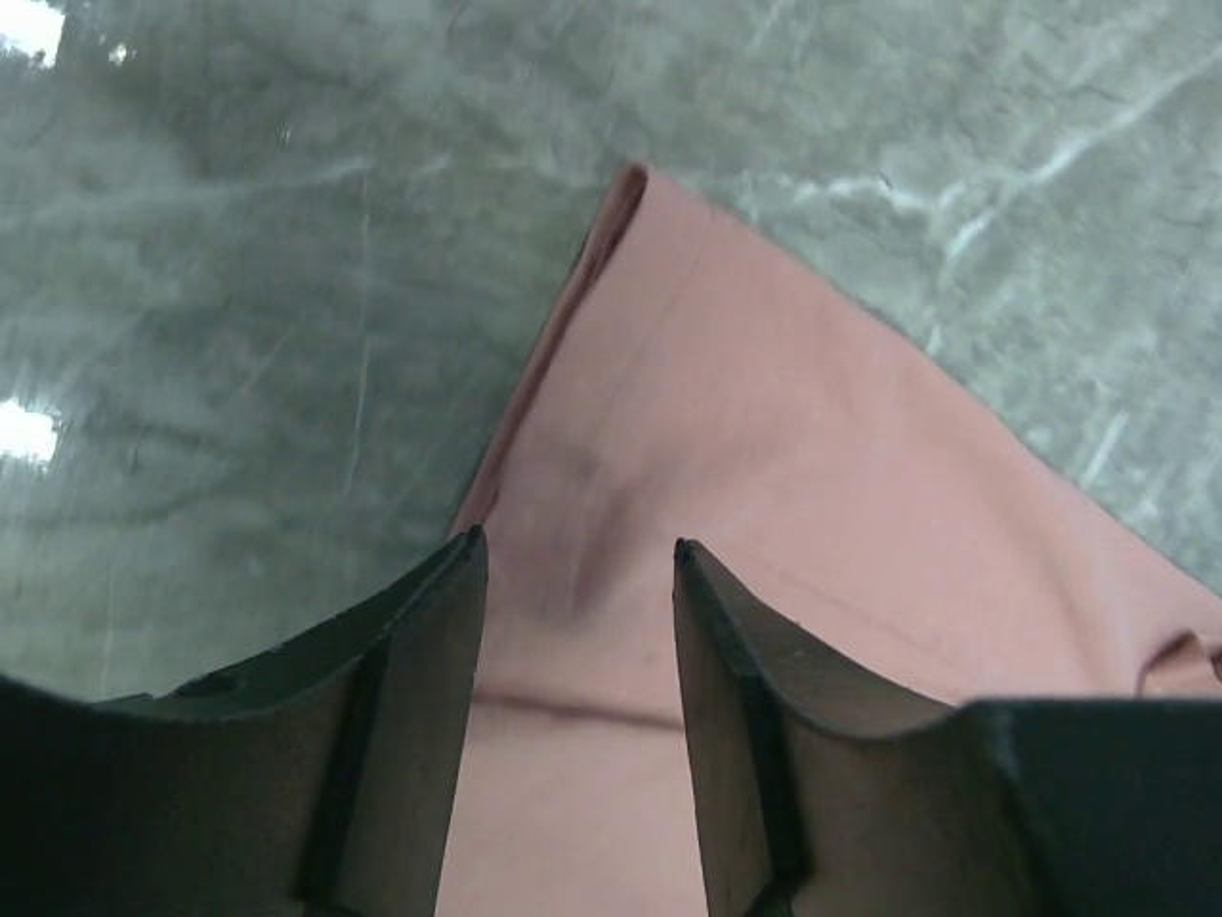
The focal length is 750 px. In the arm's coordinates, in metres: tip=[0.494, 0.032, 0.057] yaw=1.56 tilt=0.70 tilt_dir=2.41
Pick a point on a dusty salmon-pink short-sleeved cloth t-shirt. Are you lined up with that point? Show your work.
Dusty salmon-pink short-sleeved cloth t-shirt: pixel (707, 396)
Spot straight below the gripper: (509, 486)
Gap right in the image ≈ 0.056 m
Gap up in the image ≈ 0.015 m
Image right, in the arm's axes = (cos(yaw), sin(yaw)) = (cos(1.56), sin(1.56)) = (0.011, 1.000)
Image up, in the arm's axes = (-sin(yaw), cos(yaw)) = (-1.000, 0.011)
Move = gap right · image right + gap up · image up = 0.056 · (0.011, 1.000) + 0.015 · (-1.000, 0.011) = (-0.014, 0.056) m
Target = tip + move = (0.494, 0.032) + (-0.014, 0.056) = (0.480, 0.088) m
Distance to move = √((-0.014)² + 0.056²) = 0.058 m
Lined up (within 0.02 m)? 0.058 ≥ 0.02, so no
